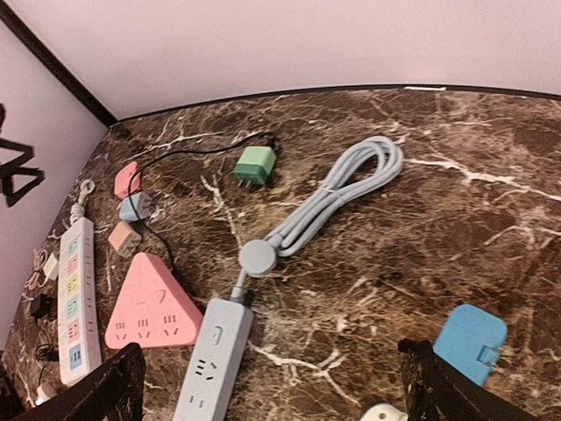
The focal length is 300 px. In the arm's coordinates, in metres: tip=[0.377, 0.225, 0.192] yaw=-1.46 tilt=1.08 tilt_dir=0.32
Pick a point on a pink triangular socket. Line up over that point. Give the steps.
Pink triangular socket: at (154, 313)
Where the gripper would land: (347, 376)
Gap right in the image: about -0.200 m
Gap up in the image: about 0.067 m
Image right, in the arm's axes = (cos(yaw), sin(yaw)) = (cos(-1.46), sin(-1.46)) = (0.111, -0.994)
Image up, in the arm's axes = (-sin(yaw), cos(yaw)) = (0.994, 0.111)
Move = gap right * image right + gap up * image up = -0.200 * (0.111, -0.994) + 0.067 * (0.994, 0.111) = (0.044, 0.206) m
New position = tip + move = (0.377, 0.225) + (0.044, 0.206) = (0.421, 0.431) m
Distance to move = sqrt(0.044^2 + 0.206^2) = 0.211 m
Lined up before moving (within 0.02 m)? 0.211 >= 0.02, so no
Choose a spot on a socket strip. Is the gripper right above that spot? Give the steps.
Socket strip: at (79, 338)
Where the gripper would land: (347, 376)
Gap right in the image: about -0.361 m
Gap up in the image: about 0.031 m
Image right, in the arm's axes = (cos(yaw), sin(yaw)) = (cos(-1.46), sin(-1.46)) = (0.111, -0.994)
Image up, in the arm's axes = (-sin(yaw), cos(yaw)) = (0.994, 0.111)
Move = gap right * image right + gap up * image up = -0.361 * (0.111, -0.994) + 0.031 * (0.994, 0.111) = (-0.009, 0.362) m
New position = tip + move = (0.377, 0.225) + (-0.009, 0.362) = (0.368, 0.587) m
Distance to move = sqrt((-0.009)^2 + 0.362^2) = 0.362 m
Lined up (within 0.02 m)? 0.362 >= 0.02, so no
